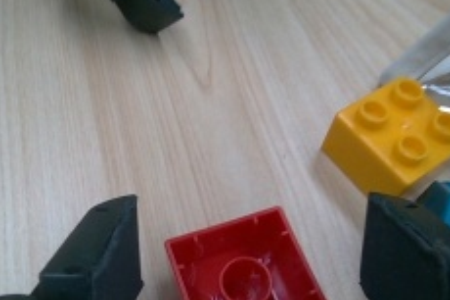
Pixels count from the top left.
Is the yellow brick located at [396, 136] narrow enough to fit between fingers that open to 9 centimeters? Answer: Yep
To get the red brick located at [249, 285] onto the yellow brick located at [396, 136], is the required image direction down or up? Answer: Up
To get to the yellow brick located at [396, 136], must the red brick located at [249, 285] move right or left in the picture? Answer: Right
